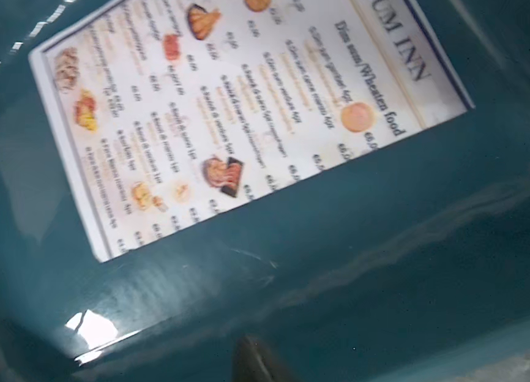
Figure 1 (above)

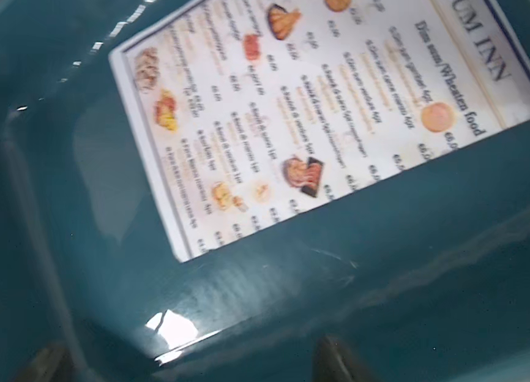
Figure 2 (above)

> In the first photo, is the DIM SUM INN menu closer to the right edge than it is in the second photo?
No
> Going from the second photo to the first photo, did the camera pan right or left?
Right
